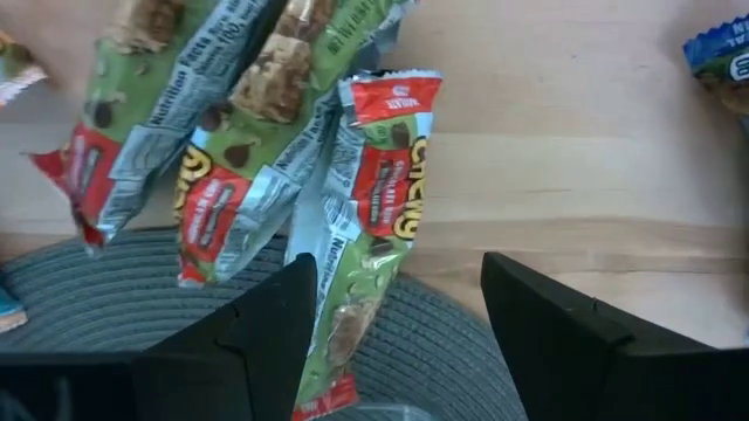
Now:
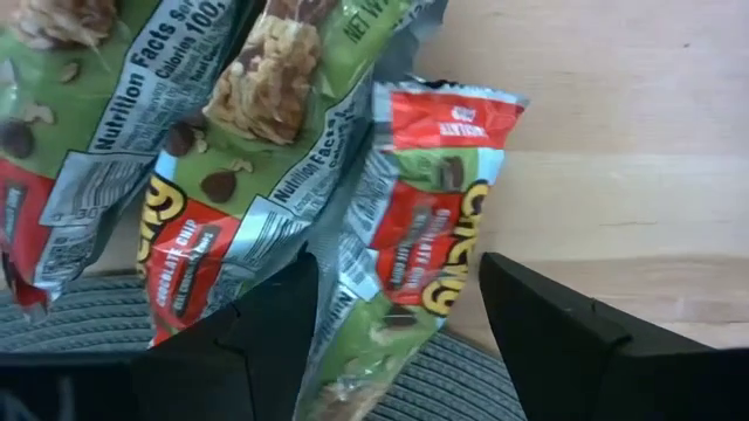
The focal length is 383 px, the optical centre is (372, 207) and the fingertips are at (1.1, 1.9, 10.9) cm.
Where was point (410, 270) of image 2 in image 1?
[383, 210]
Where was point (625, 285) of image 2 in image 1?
[546, 241]
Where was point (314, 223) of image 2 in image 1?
[304, 188]
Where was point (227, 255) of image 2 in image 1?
[240, 207]
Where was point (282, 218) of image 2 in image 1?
[282, 182]
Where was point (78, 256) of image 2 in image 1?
[129, 207]
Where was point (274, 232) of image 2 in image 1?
[275, 192]
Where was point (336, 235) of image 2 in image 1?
[319, 200]
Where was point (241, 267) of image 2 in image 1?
[250, 218]
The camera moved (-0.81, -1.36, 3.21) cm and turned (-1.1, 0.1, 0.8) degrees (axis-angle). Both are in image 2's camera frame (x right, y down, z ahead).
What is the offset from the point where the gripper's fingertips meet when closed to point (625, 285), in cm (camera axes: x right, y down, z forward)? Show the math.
Same point in image 1: (546, 241)
Lens distortion: small
With the camera's turn undone = (546, 241) rotated by (1.1, -0.1, -0.8) degrees = (545, 231)
Parallax in x = 545 - 625 = -80 px
Pixels from centre = 545 - 372 = 173 px
Depth = (focal length · move right - pixels from centre · move ahead) / parallax = (383 · (-0.81) - 173 · 3.21) / (-80) = (-310.23 - 555.33) / (-80) = -865.56 / (-80) = 10.8 cm
Right of the camera = (x - centre x) · depth / focal length = (625 - 372) · 10.8 / 383 = 7.1 cm
Down from the camera = (y - centre y) · depth / focal length = (285 - 207) · 10.8 / 383 = 2.2 cm
From the fingertips = (right, down, depth) - fingertips = (7.1, 2.2, 10.8) - (1.1, 1.9, 10.9) = (6.0, 0.3, -0.1) cm
Would the fingertips close on that exact spot? no
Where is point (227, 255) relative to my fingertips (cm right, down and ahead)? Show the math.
Same point in image 1: (240, 207)
Lens distortion: small
With the camera's turn undone = (240, 207) rotated by (1.1, -0.1, -0.8) degrees = (239, 201)
Parallax in y = 201 - 255 = -54 px
Pixels from centre = 201 - 207 = -6 px
Depth = (focal length · move down - pixels from centre · move ahead) / parallax = (383 · (-1.36) - (-6) · 3.21) / (-54) = (-520.88 - (-19.26)) / (-54) = -501.62 / (-54) = 9.3 cm
Right of the camera = (x - centre x) · depth / focal length = (227 - 372) · 9.3 / 383 = -3.5 cm
Down from the camera = (y - centre y) · depth / focal length = (255 - 207) · 9.3 / 383 = 1.2 cm
From the fingertips = (right, down, depth) - fingertips = (-3.5, 1.2, 9.3) - (1.1, 1.9, 10.9) = (-4.6, -0.7, -1.6) cm
Would the fingertips close on that exact spot? maybe
